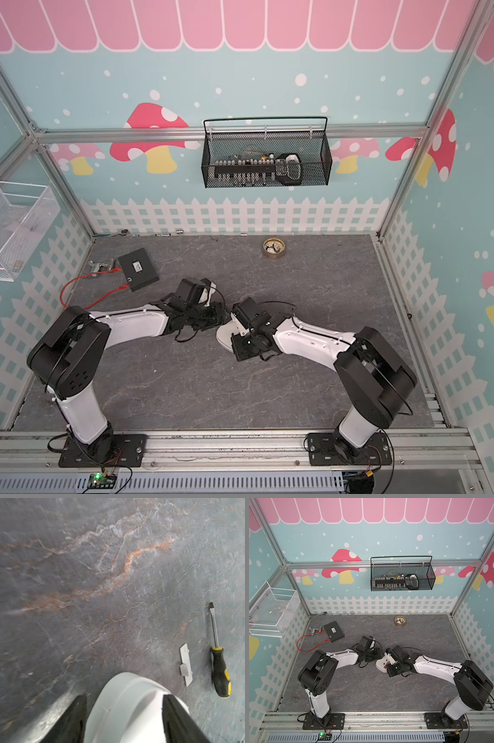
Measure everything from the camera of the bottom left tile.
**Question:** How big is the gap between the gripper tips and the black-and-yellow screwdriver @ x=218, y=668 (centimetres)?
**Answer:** approximately 22.1 centimetres

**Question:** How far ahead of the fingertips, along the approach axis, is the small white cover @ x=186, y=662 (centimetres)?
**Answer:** approximately 9.3 centimetres

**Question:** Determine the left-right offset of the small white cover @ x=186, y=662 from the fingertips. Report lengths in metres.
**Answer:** right: 0.090 metres

